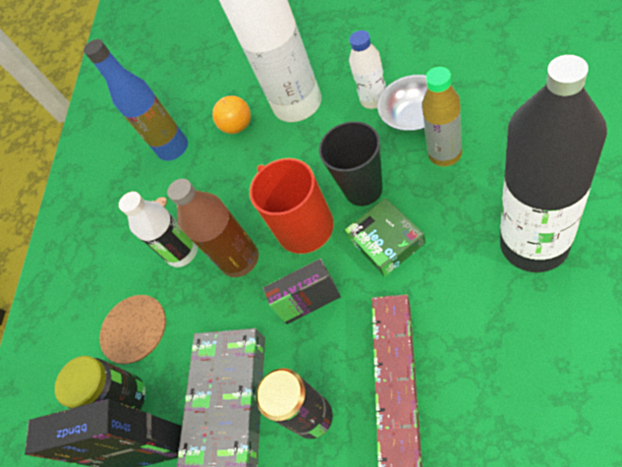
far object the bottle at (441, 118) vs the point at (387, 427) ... bottle at (441, 118)
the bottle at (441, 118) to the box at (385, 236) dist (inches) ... 6.8
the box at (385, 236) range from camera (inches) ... 28.7
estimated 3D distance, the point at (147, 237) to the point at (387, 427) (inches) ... 16.0
